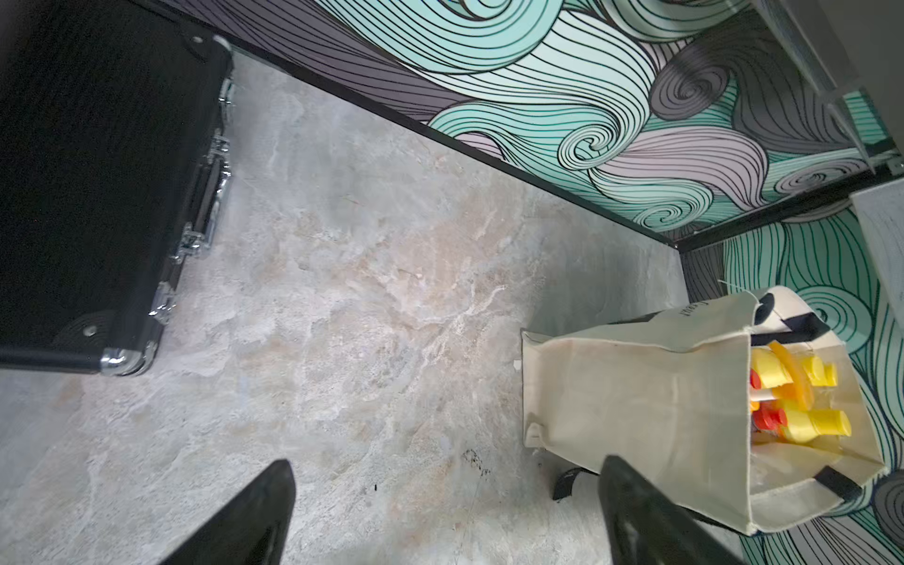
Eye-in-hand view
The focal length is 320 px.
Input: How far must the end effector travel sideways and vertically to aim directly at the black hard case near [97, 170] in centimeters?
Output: left: 26.0, then up: 5.5
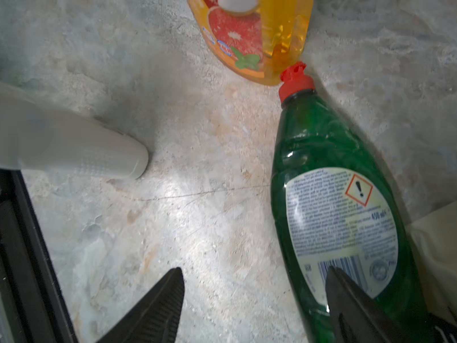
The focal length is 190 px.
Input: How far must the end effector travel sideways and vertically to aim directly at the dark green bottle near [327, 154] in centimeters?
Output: right: 5.4, then up: 3.5
